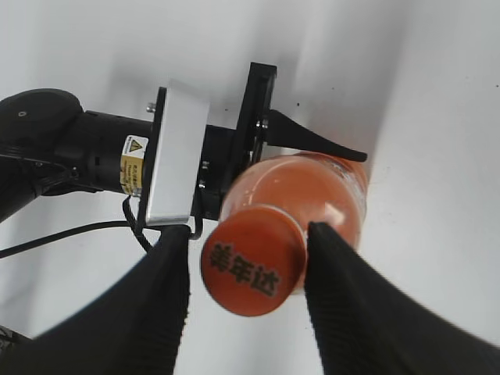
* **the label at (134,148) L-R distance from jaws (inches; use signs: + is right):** -3.4
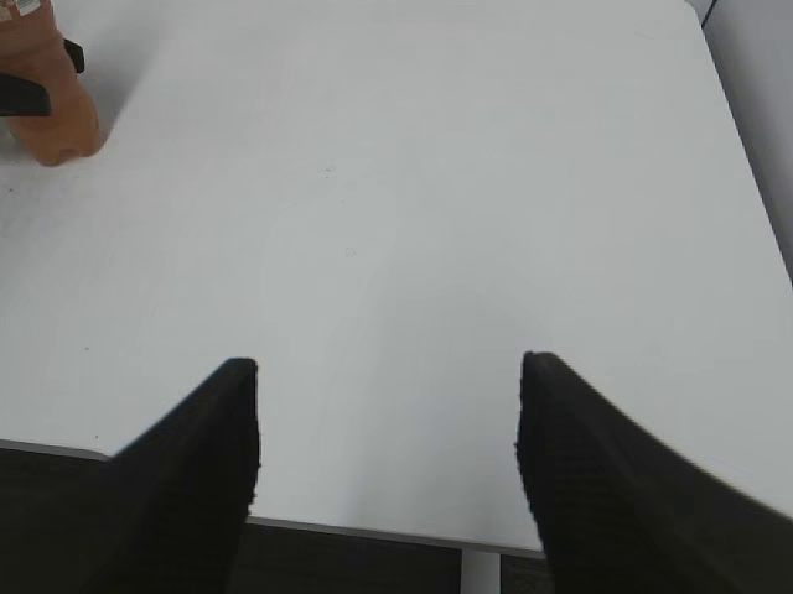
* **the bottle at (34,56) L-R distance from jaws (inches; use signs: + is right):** -9.0
